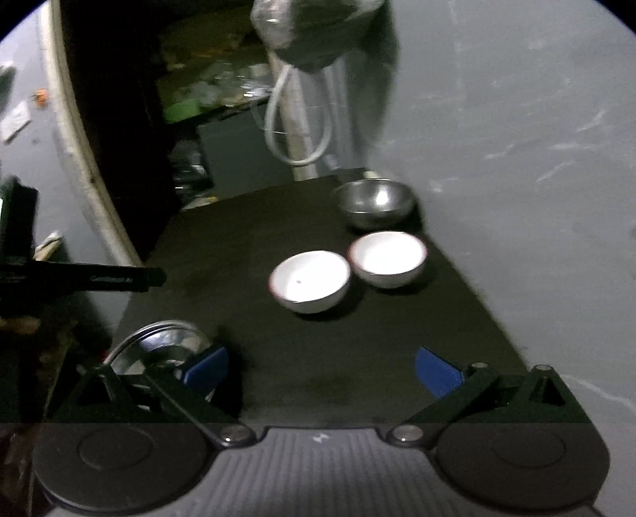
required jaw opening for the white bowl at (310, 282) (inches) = 3.5
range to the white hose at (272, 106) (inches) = 25.3
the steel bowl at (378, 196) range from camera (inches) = 18.5
